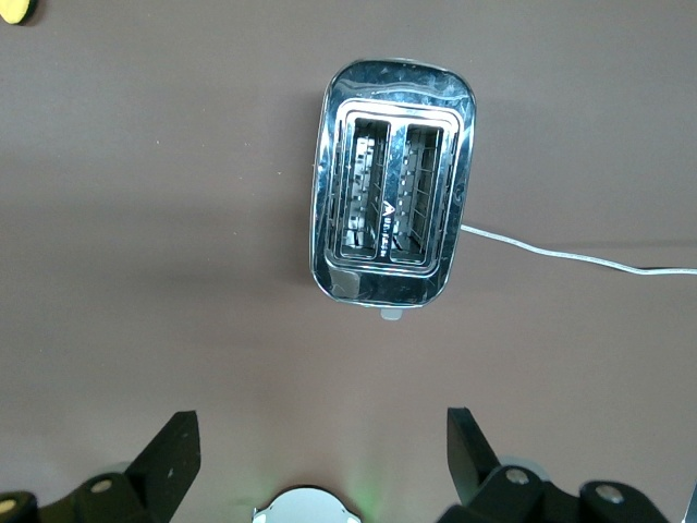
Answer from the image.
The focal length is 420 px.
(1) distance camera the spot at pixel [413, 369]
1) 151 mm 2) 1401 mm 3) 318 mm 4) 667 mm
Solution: 4) 667 mm
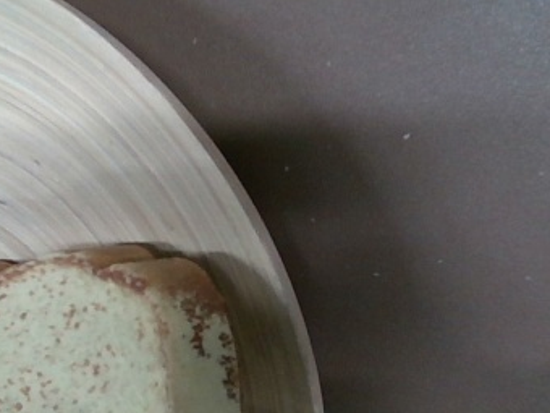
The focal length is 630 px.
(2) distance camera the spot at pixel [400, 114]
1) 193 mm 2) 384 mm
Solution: 1) 193 mm
